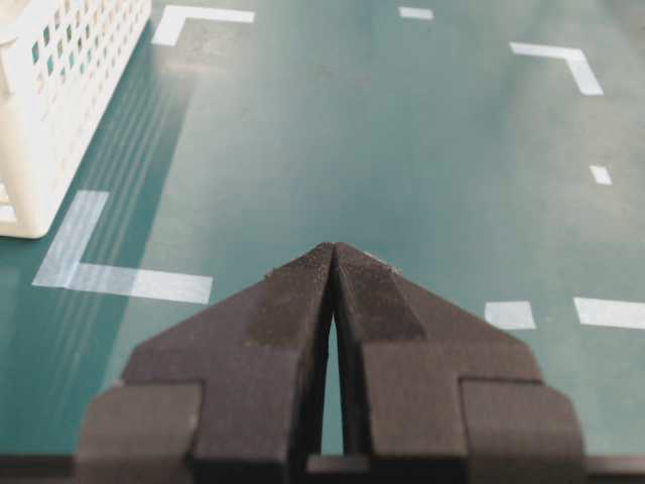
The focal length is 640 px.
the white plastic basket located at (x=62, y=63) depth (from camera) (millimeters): 332
